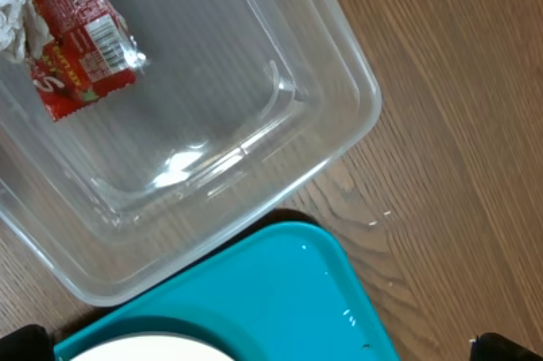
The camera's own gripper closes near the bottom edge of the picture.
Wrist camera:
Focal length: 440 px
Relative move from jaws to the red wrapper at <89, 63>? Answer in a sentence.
Travel 4.1 inches to the left, 1.1 inches up and 7.8 inches forward.
